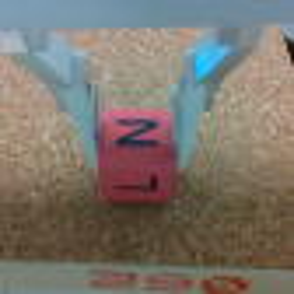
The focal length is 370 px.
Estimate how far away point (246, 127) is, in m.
0.216
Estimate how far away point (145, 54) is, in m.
0.256
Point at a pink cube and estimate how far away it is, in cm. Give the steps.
Position in the image: (138, 155)
Endpoints: (136, 110), (136, 201)
Size in pixels = 201 − 110 = 91 px
Real size ≈ 4.5 cm
Depth = focal length × real size / size in pixels = 370 × 4.5 / 91 = 18.3 cm
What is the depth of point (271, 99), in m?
0.232
